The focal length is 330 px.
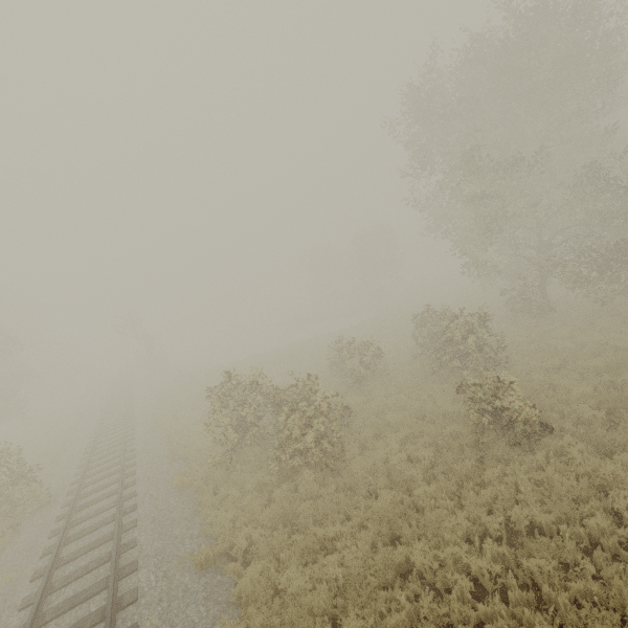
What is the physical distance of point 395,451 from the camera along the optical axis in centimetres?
1018

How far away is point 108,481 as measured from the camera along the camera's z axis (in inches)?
523

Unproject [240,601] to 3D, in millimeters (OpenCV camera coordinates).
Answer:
(-1448, 5684, 6537)

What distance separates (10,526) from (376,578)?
1306cm

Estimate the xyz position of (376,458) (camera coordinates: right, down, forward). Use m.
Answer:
(1.84, 4.28, 9.70)

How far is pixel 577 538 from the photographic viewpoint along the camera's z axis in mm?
6205

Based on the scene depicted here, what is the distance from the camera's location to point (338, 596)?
647cm

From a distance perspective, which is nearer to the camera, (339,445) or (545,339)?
(339,445)

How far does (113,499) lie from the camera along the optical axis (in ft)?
38.7

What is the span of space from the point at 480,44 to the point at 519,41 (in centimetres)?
293

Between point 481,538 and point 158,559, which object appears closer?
point 481,538

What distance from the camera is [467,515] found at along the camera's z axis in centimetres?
729

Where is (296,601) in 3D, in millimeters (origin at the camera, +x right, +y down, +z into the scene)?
(-320, 5455, 6249)

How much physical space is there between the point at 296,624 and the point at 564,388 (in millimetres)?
11079

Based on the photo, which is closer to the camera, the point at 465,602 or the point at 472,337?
the point at 465,602

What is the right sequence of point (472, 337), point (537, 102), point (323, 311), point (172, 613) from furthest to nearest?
point (323, 311) > point (537, 102) > point (472, 337) > point (172, 613)

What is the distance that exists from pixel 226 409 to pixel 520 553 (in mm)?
9631

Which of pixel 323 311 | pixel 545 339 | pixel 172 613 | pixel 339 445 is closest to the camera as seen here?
pixel 172 613

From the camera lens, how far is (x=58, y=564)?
8.94m

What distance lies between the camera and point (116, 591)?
7.35 meters

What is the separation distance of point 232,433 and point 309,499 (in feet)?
12.2
